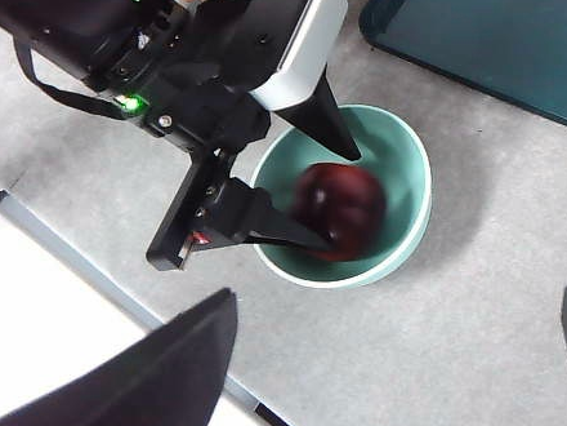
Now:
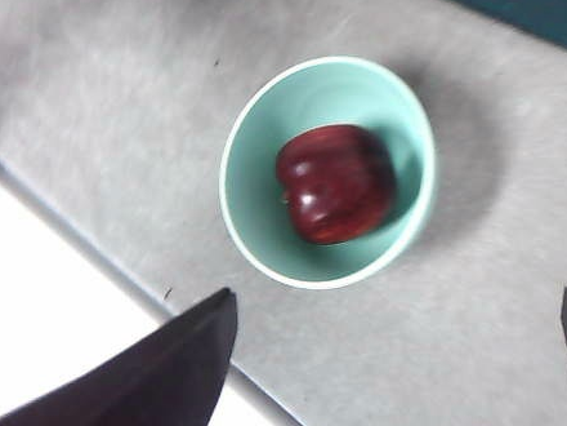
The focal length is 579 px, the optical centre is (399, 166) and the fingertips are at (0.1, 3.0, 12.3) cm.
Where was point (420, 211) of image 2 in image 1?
[414, 233]
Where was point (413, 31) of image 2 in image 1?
[409, 97]
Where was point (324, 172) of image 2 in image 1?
[333, 196]
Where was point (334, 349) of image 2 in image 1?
[332, 361]
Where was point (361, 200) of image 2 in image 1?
[364, 219]
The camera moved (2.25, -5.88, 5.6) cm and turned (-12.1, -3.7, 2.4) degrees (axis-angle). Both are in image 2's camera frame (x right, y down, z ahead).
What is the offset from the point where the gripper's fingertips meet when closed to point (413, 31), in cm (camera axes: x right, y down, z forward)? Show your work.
Match in image 1: (409, 97)
Lens distortion: small
Corrected for the turn = (409, 97) rotated by (12.1, 3.7, -2.4) degrees = (442, -34)
Parallax in y = -34 − 31 = -65 px
Pixels from centre = -34 − 166 = -200 px
Depth = (focal length × move down − pixels from centre × move ahead) / parallax = (579 × (-5.88) − (-200) × 5.6) / (-65) = (-3404.52 − (-1120)) / (-65) = -2284.52 / (-65) = 35.1 cm
Right of the camera = (x − centre x) × depth / focal length = (413 − 399) × 35.1 / 579 = 0.8 cm
Down from the camera = (y − centre y) × depth / focal length = (31 − 166) × 35.1 / 579 = -8.2 cm
From the fingertips = (right, down, depth) − fingertips = (0.8, -8.2, 35.1) − (0.1, 3.0, 12.3) = (0.7, -11.2, 22.8) cm
Between the fingers? no
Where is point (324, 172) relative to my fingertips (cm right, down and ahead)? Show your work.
Match in image 1: (333, 196)
Lens distortion: small
Corrected for the turn = (333, 196) rotated by (12.1, 3.7, -2.4) degrees = (369, 75)
Parallax in y = 75 − 172 = -97 px
Pixels from centre = 75 − 166 = -91 px
Depth = (focal length × move down − pixels from centre × move ahead) / parallax = (579 × (-5.88) − (-91) × 5.6) / (-97) = (-3404.52 − (-509.6)) / (-97) = -2894.92 / (-97) = 29.8 cm
Right of the camera = (x − centre x) × depth / focal length = (324 − 399) × 29.8 / 579 = -3.9 cm
Down from the camera = (y − centre y) × depth / focal length = (172 − 166) × 29.8 / 579 = 0.3 cm
From the fingertips = (right, down, depth) − fingertips = (-3.9, 0.3, 29.8) − (0.1, 3.0, 12.3) = (-4.0, -2.7, 17.5) cm
Between the fingers? no
